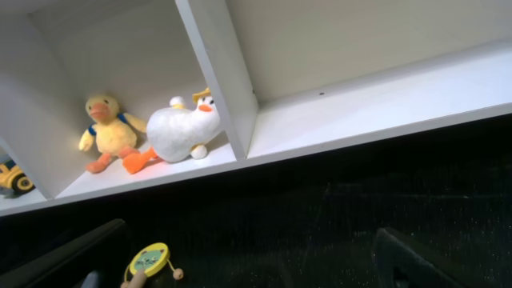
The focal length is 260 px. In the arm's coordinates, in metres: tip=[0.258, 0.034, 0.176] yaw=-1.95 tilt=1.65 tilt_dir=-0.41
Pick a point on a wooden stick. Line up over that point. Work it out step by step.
Wooden stick: pixel (150, 261)
Spot straight below the gripper: below the image
Gap right in the image ≈ -0.202 m
Gap up in the image ≈ 0.131 m
Image right, in the arm's axes = (cos(yaw), sin(yaw)) = (cos(-1.95), sin(-1.95)) = (-0.370, -0.929)
Image up, in the arm's axes = (-sin(yaw), cos(yaw)) = (0.929, -0.370)
Move = gap right · image right + gap up · image up = -0.202 · (-0.370, -0.929) + 0.131 · (0.929, -0.370) = (0.196, 0.139) m
Goal = tip + move = (0.258, 0.034) + (0.196, 0.139) = (0.454, 0.173) m
Length of the move = √(0.196² + 0.139²) = 0.240 m
Lined up to begin with (within 0.02 m)? 0.240 ≥ 0.02, so no
